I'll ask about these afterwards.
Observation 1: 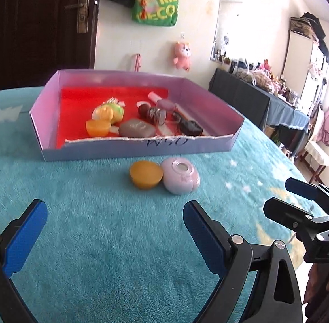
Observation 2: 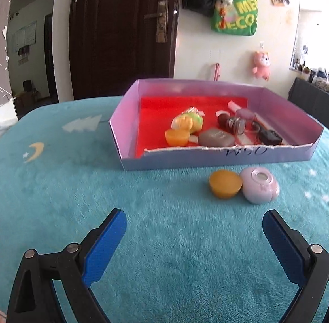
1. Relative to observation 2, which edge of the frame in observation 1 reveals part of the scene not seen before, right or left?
right
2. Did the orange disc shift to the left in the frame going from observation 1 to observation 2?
no
